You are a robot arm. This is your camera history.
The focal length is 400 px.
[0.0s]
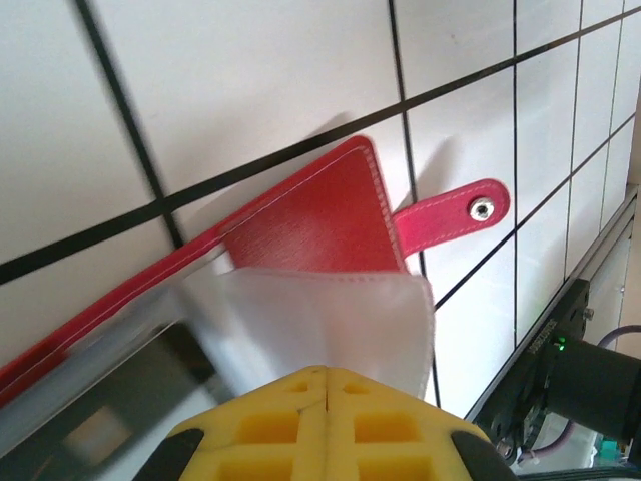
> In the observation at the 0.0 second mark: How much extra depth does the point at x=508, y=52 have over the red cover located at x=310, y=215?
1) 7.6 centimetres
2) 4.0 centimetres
1) 7.6 centimetres
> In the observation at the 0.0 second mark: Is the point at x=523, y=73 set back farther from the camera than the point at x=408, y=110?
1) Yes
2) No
1) Yes
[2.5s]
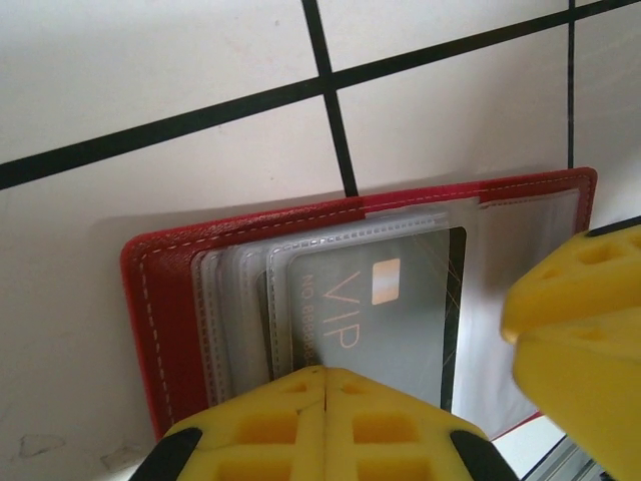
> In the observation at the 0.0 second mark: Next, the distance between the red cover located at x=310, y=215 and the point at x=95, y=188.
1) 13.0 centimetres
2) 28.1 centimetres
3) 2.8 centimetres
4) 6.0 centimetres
4) 6.0 centimetres
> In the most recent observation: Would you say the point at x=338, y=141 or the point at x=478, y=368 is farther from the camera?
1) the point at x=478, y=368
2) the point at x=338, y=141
1) the point at x=478, y=368
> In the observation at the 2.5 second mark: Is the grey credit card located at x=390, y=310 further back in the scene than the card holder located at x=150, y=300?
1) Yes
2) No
1) Yes
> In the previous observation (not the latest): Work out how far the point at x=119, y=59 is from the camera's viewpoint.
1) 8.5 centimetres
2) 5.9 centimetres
1) 8.5 centimetres
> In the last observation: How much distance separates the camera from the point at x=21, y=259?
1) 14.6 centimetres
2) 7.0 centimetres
2) 7.0 centimetres
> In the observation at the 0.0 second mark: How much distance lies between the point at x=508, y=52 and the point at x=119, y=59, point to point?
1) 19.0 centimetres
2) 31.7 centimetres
1) 19.0 centimetres
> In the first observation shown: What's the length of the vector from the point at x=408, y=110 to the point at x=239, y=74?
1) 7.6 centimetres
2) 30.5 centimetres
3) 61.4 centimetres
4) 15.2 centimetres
1) 7.6 centimetres
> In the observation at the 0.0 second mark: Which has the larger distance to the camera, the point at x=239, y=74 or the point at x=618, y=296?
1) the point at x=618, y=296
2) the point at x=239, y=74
1) the point at x=618, y=296
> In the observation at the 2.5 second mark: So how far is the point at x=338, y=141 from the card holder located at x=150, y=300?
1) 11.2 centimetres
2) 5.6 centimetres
2) 5.6 centimetres
